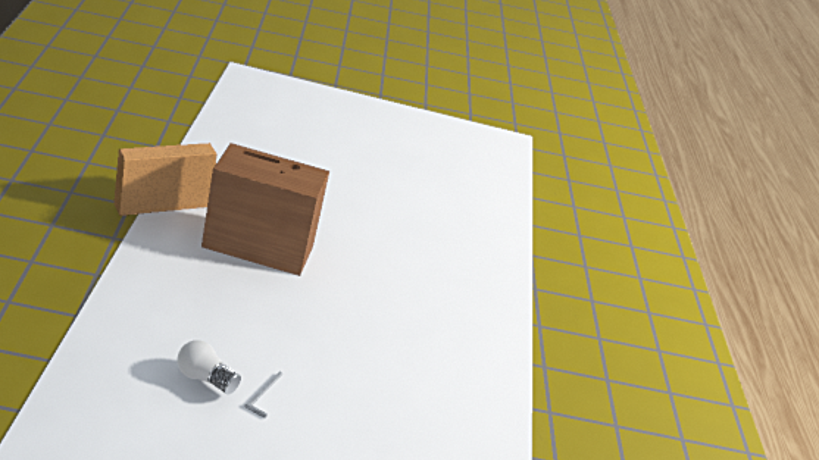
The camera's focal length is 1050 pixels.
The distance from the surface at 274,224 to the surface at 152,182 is 12 cm.
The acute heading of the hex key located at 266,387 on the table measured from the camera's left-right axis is 64 deg.
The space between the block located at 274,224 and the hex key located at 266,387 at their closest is 12 cm.
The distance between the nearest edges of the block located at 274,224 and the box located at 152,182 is 2 cm.
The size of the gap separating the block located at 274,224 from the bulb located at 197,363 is 13 cm.
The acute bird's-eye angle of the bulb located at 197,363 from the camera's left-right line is 33 deg.
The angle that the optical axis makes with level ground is 33 deg.
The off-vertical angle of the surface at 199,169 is 0 deg.
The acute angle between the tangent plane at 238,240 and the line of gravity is 0 deg.
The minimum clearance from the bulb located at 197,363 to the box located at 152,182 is 18 cm.
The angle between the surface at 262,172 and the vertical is 90 deg.
